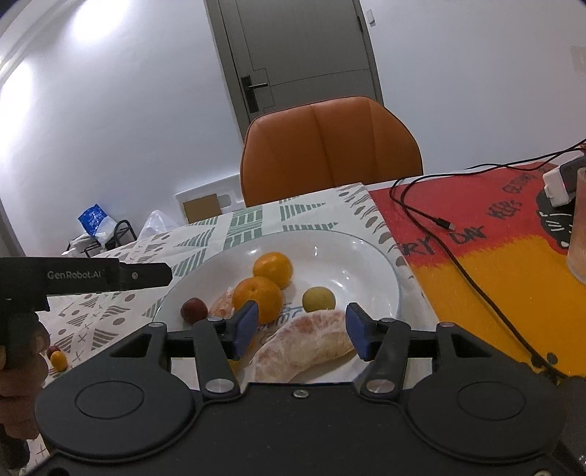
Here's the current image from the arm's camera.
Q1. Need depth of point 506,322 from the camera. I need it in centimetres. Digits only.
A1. 15.8

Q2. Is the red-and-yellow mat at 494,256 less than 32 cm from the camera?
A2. yes

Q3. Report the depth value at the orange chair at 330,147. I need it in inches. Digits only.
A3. 27.4

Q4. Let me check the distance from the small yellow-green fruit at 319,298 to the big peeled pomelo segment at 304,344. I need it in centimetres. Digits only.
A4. 4.2

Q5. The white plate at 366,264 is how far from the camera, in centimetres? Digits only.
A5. 21.9

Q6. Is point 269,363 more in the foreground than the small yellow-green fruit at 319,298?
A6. yes

